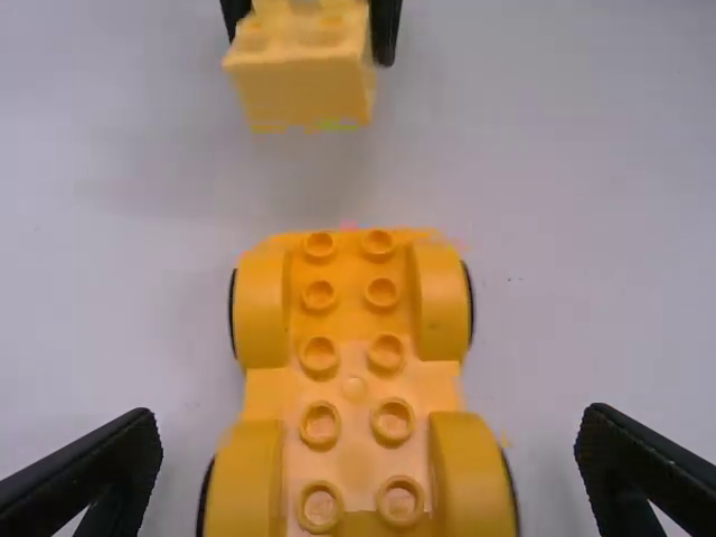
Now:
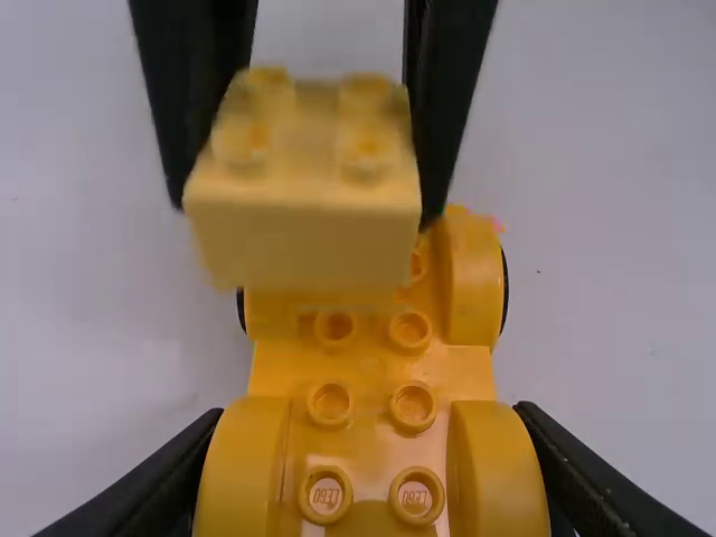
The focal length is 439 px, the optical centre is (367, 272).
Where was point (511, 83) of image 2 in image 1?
[493, 104]
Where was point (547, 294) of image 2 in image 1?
[523, 308]
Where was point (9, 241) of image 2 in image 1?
[34, 277]
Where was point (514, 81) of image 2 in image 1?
[496, 101]
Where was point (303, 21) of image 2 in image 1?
hidden
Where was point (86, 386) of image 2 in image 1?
[102, 406]
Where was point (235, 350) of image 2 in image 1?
[233, 370]
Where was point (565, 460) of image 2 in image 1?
on the gripper
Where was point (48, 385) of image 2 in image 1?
[70, 406]
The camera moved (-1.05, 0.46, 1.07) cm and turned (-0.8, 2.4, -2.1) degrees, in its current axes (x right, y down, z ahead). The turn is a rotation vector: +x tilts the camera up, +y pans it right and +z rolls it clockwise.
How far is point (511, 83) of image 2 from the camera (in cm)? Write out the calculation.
Match in image 1: (493, 104)
Lens distortion: small
With the camera's turn undone = (493, 104) rotated by (0.8, -2.4, 2.1) degrees = (480, 103)
Disparity in x = 480 - 511 = -31 px
Pixels from centre = 480 - 367 = 113 px
Depth = (focal length * move right - pixels from centre * move ahead) / disparity = (439 * (-1.05) - 113 * 1.07) / (-31) = (-460.95 - 120.91) / (-31) = -581.86 / (-31) = 18.8 cm
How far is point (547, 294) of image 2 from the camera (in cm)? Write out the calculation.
Match in image 1: (523, 308)
Lens distortion: small
With the camera's turn undone = (523, 308) rotated by (0.8, -2.4, 2.1) degrees = (501, 307)
Disparity in x = 501 - 547 = -46 px
Pixels from centre = 501 - 367 = 134 px
Depth = (focal length * move right - pixels from centre * move ahead) / disparity = (439 * (-1.05) - 134 * 1.07) / (-46) = (-460.95 - 143.38) / (-46) = -604.33 / (-46) = 13.1 cm
